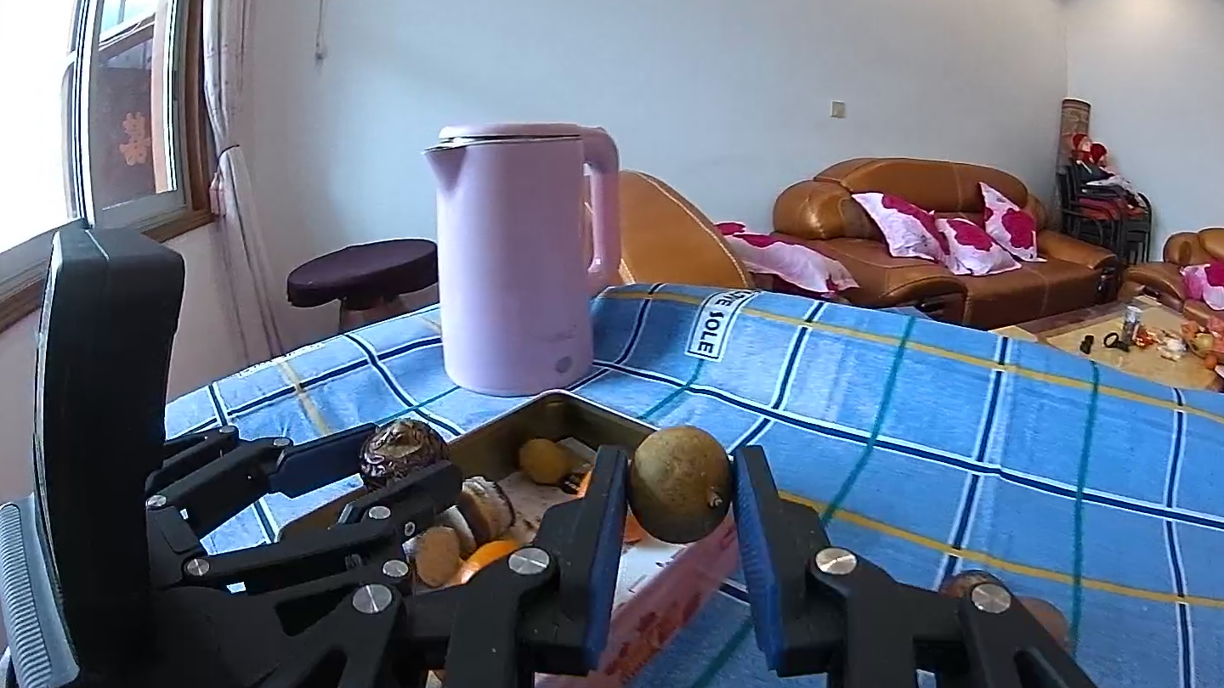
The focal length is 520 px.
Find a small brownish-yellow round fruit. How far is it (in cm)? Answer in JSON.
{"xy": [680, 467], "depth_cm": 10.8}
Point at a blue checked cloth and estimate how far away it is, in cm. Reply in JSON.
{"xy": [1049, 448], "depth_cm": 27.6}
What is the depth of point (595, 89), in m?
2.064
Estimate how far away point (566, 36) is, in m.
1.946
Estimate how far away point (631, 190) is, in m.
1.284
